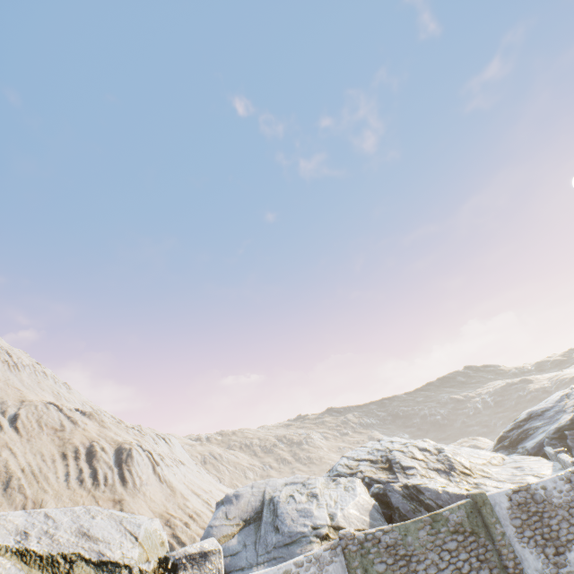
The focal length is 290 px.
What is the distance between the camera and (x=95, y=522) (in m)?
12.1

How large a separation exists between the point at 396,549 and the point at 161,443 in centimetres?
6946

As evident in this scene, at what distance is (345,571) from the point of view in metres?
11.7

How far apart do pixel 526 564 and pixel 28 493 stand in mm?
37198

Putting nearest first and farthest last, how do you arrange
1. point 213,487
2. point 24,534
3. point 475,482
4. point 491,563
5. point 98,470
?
point 24,534, point 491,563, point 475,482, point 98,470, point 213,487

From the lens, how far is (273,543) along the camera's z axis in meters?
13.3

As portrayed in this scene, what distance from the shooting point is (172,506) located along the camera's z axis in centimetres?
3073

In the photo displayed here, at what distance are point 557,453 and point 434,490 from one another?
1010cm

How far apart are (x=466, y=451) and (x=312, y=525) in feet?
70.8

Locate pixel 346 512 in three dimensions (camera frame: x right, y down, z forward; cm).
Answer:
(303, 1145, 1456)

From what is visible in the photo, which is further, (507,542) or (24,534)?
(507,542)

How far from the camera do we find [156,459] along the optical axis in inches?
1485

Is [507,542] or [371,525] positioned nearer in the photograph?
[507,542]

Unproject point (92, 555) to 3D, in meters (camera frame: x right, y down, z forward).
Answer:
(-6.98, 9.65, 10.31)

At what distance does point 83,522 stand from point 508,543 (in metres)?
17.8

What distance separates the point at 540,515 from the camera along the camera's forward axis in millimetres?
12773

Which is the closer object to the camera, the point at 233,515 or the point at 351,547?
the point at 351,547

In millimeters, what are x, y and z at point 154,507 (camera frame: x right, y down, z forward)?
(-13648, 22716, 29609)

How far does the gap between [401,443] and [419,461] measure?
13.6 ft

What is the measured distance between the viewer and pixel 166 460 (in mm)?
40531

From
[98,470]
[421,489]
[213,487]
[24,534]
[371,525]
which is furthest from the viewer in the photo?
[213,487]

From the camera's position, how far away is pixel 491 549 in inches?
476

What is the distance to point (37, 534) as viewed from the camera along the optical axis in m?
10.5
